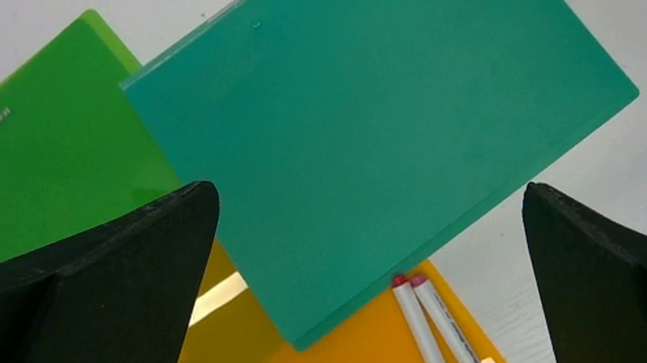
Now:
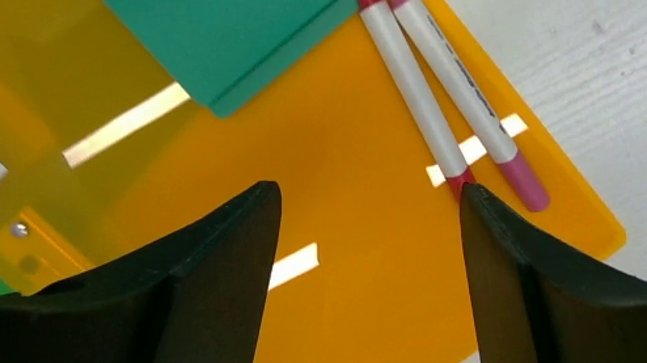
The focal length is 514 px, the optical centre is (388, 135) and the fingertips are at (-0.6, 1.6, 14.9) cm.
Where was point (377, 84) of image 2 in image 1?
[401, 336]
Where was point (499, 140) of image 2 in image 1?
out of view
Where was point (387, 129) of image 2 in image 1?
out of view
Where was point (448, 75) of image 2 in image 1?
[447, 333]
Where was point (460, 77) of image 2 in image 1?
[455, 335]
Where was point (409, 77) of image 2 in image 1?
[422, 334]
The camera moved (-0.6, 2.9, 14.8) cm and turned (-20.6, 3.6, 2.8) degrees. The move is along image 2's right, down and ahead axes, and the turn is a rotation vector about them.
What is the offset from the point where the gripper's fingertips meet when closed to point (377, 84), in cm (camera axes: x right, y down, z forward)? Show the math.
Match in image 1: (401, 336)
Lens distortion: small
With the camera's turn undone = (401, 336) rotated by (20.6, -3.6, -2.8) degrees = (373, 142)
Parallax in y = 142 - 84 = 58 px
Pixels from centre = 142 - 135 = 7 px
Depth = (focal length * move down - pixels from centre * move ahead) / parallax = (514 * 2.9 - 7 * 14.8) / 58 = (1490.6 - 103.6) / 58 = 1387 / 58 = 23.9 cm
Right of the camera = (x - centre x) * depth / focal length = (377 - 388) * 23.9 / 514 = -0.5 cm
Down from the camera = (y - centre y) * depth / focal length = (84 - 135) * 23.9 / 514 = -2.4 cm
Offset = (right, down, depth) - fingertips = (-0.5, -2.4, 23.9) - (-0.6, 1.6, 14.9) = (0.1, -4.0, 9.0) cm
If I closed now, would that point be between the fingertips? no
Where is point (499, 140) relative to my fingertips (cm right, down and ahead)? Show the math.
Match in image 1: out of view, so can't triangulate
Depth: about 23.4 cm
Right of the camera = (x - centre x) * depth / focal length = (499 - 388) * 23.4 / 514 = 5.1 cm
Down from the camera = (y - centre y) * depth / focal length = (140 - 135) * 23.4 / 514 = 0.2 cm
Offset = (right, down, depth) - fingertips = (5.1, 0.2, 23.4) - (-0.6, 1.6, 14.9) = (5.7, -1.4, 8.5) cm
If I closed now, would that point be between the fingertips? no
